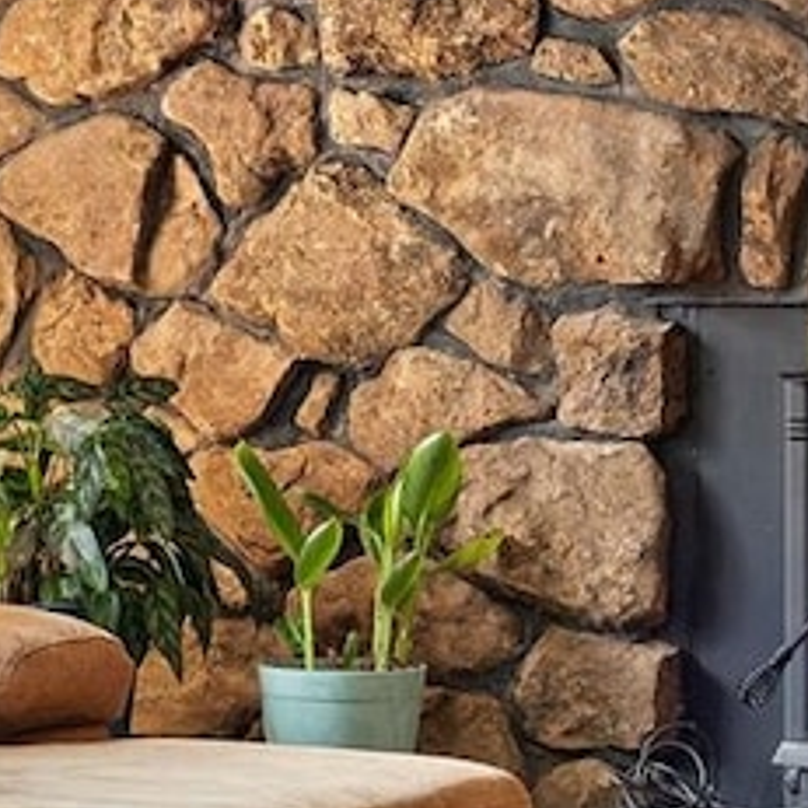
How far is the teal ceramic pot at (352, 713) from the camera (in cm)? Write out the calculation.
Endpoints: (259, 706), (423, 709)
Real span ≈ 22.4 cm
Span in pixels = √((423 - 259)² + (709 - 706)²) = 164 px
Focal length ≈ 3520 px
Depth = focal length · real span / span in pixels = 3520 · 22.4 / 164 = 480.8 cm
